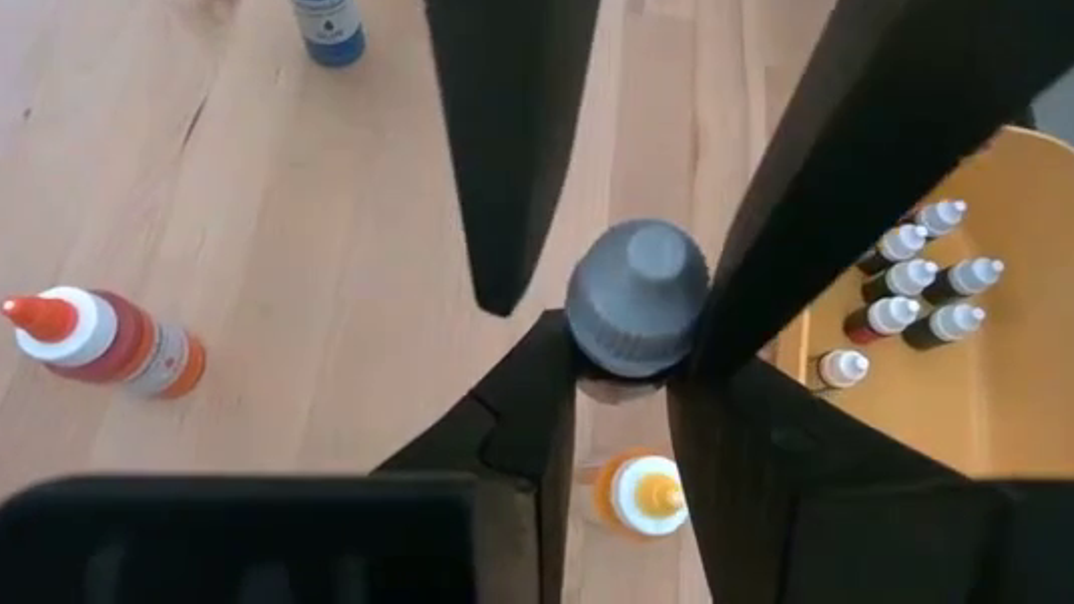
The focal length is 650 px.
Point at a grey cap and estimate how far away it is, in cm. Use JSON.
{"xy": [637, 295], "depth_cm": 7.6}
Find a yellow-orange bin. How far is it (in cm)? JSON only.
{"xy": [1038, 386], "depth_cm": 32.2}
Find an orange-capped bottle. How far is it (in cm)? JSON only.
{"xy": [97, 342], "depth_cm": 23.7}
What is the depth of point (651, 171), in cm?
38.4
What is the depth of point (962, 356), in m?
0.358
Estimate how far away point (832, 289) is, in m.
0.365
